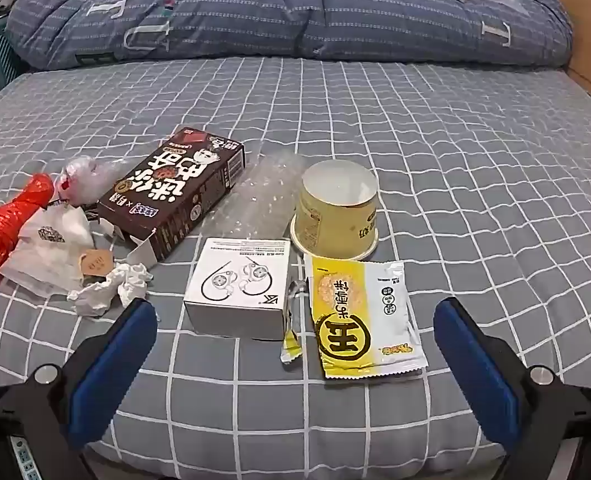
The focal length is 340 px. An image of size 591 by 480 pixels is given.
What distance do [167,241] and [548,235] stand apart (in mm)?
423

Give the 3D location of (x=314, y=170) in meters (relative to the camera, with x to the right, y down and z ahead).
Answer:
(0.017, -0.062, 0.300)

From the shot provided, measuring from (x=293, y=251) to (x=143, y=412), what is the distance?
0.195 metres

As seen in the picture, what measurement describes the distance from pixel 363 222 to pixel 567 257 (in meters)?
0.256

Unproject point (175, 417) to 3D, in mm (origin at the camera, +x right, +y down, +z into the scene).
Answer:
(-86, 129, 212)

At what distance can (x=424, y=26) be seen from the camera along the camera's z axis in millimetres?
698

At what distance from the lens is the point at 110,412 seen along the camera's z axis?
0.238 feet

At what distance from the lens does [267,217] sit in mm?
316

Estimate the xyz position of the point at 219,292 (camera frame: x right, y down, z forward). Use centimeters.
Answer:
(-5.3, 3.7, 23.3)

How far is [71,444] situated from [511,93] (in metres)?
0.972

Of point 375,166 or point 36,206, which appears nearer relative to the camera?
point 36,206

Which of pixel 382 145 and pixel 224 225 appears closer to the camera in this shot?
pixel 224 225

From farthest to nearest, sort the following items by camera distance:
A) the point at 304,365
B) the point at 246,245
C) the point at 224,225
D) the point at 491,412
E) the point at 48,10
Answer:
the point at 48,10 → the point at 224,225 → the point at 246,245 → the point at 304,365 → the point at 491,412

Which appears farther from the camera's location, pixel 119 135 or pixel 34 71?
pixel 34 71

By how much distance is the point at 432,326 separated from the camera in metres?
0.261

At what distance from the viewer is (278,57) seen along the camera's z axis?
30.59 inches

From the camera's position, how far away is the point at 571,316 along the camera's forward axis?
248 mm

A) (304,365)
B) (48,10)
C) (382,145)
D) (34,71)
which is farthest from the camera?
(34,71)

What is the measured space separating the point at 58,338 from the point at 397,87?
0.726 metres

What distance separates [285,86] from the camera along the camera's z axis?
645mm

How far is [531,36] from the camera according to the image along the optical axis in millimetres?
731

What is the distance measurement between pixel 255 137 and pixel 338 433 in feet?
1.274

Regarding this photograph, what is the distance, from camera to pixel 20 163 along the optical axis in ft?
1.389
